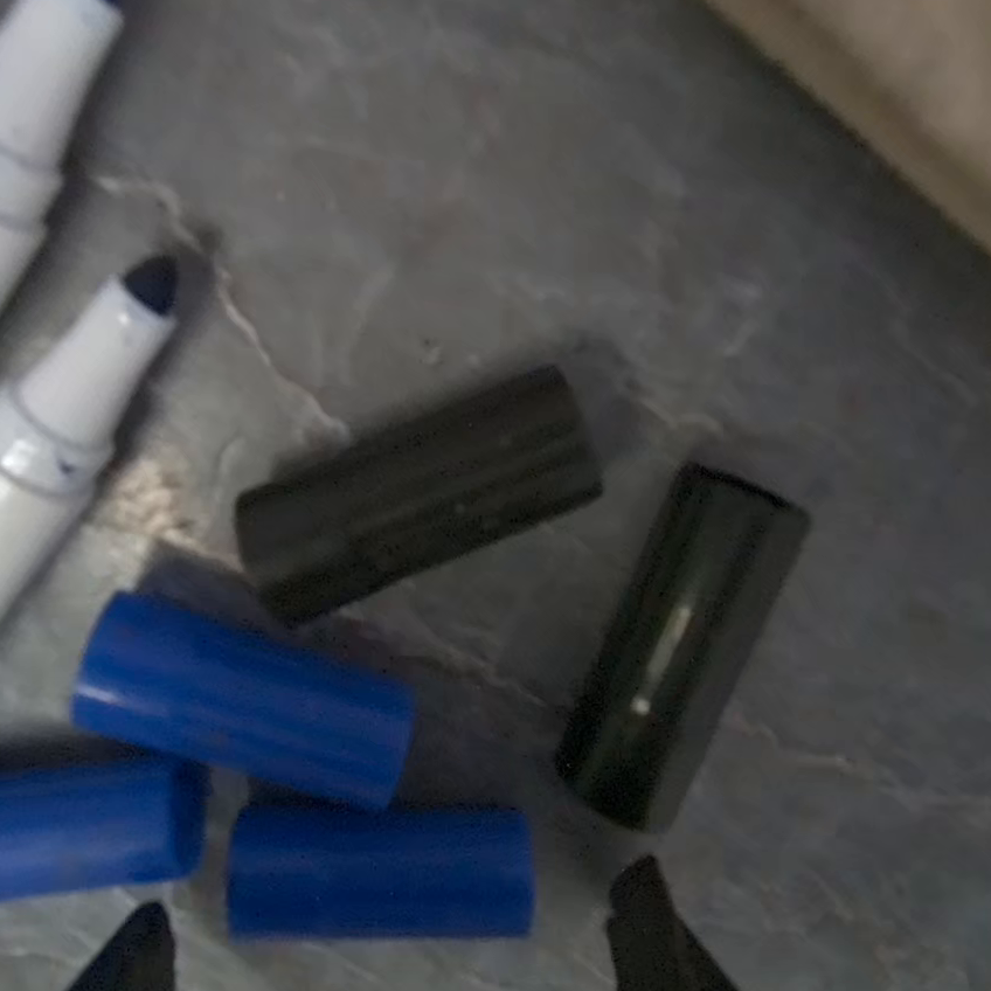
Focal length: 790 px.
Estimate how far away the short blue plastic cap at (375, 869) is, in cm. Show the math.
Real size ≈ 3.4 cm
Opposite edges: (225, 872), (533, 867)
Size in pixels = √((533 − 225)² + (872 − 867)²) = 308 px
Depth = focal length × real size ÷ size in pixels = 790 × 3.4 ÷ 308 = 8.7 cm
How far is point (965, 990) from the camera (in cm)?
10.3
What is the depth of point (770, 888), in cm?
9.9
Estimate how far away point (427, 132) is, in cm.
7.4
